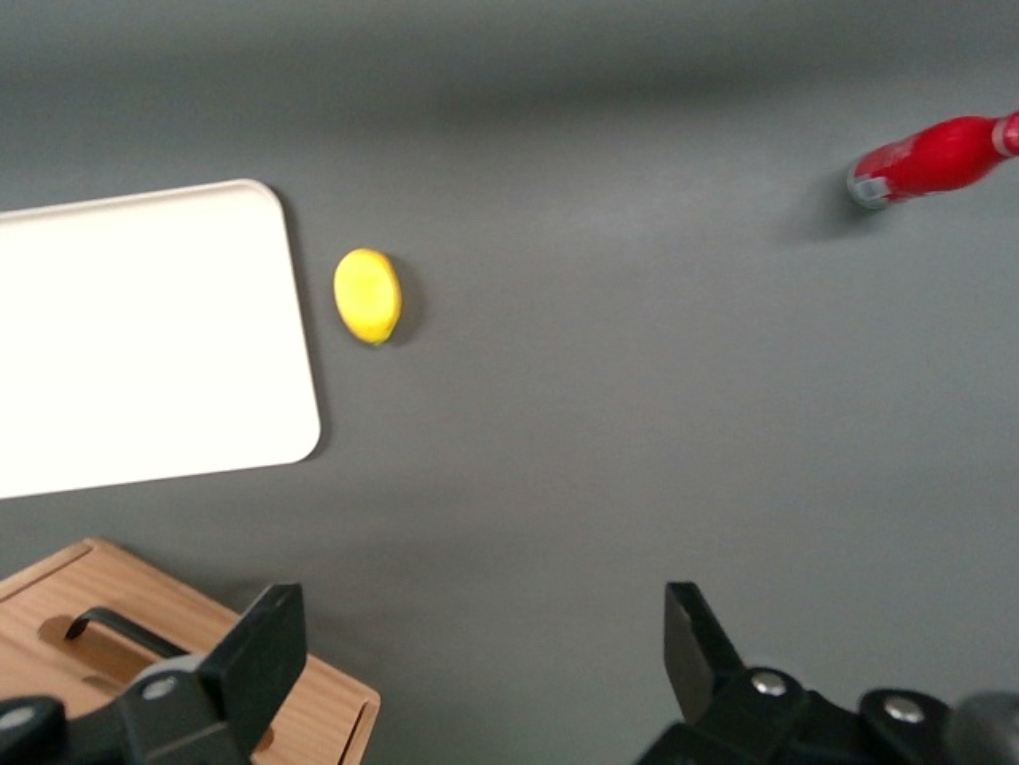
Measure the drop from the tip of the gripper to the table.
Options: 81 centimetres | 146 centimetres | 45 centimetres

45 centimetres

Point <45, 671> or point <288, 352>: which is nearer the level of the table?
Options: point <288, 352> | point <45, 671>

point <288, 352>

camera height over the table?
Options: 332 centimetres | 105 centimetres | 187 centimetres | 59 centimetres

59 centimetres

